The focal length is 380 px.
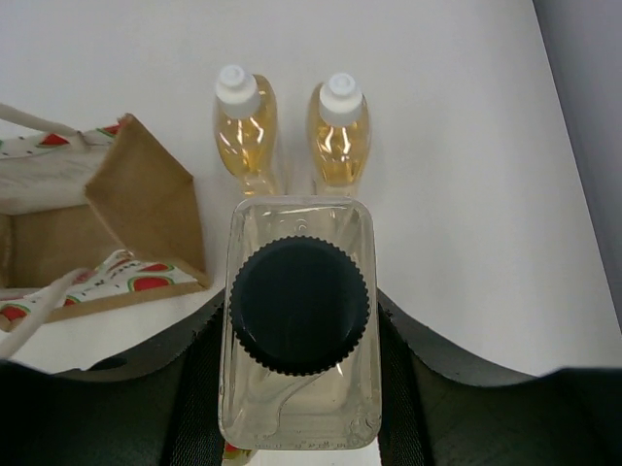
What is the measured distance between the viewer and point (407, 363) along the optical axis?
0.08 meters

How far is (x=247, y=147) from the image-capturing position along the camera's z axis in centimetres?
29.3

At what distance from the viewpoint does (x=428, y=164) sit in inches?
17.61

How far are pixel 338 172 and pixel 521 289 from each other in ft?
0.83

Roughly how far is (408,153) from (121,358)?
1.389ft

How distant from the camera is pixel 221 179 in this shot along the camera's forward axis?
1.462 feet

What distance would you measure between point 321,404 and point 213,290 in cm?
32.1

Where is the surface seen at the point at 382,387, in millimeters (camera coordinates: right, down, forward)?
(19, 41, 102)

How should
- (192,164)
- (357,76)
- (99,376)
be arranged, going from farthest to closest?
1. (357,76)
2. (192,164)
3. (99,376)

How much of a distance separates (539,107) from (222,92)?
406 millimetres

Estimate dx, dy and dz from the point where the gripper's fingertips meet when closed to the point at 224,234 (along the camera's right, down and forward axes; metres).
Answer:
(-0.094, -0.022, 0.277)

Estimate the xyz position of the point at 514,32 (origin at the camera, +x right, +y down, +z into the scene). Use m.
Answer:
(0.271, -0.271, 0.500)

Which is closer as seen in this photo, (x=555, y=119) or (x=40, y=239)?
(x=40, y=239)

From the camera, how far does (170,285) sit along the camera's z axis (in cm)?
40.0

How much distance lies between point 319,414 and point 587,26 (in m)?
0.57

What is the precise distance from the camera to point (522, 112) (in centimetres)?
46.6

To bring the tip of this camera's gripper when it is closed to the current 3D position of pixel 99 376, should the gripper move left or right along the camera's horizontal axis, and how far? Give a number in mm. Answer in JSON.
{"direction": "left", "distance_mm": 30}

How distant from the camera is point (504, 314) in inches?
15.60

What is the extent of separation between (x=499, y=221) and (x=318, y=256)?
387 millimetres

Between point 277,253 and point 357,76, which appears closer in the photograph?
point 277,253

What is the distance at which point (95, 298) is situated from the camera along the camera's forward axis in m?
0.40

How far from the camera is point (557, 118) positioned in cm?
46.3

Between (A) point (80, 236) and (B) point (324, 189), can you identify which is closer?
(B) point (324, 189)

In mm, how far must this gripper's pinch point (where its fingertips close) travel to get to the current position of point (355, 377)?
49

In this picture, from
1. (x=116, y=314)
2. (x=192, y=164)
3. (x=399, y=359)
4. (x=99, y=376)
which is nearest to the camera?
(x=99, y=376)

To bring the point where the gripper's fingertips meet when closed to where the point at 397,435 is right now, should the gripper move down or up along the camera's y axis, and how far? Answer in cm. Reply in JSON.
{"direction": "down", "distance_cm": 2.4}

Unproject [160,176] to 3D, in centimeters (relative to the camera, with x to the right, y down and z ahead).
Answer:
(-14.1, -5.7, 35.7)
